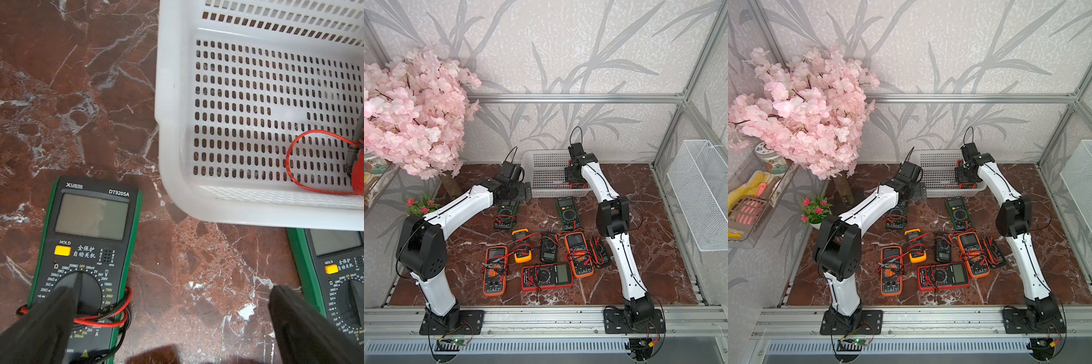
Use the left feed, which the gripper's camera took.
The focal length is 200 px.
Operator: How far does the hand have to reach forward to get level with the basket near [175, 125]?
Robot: 7.6 centimeters.
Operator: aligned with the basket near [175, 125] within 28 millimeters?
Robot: No.
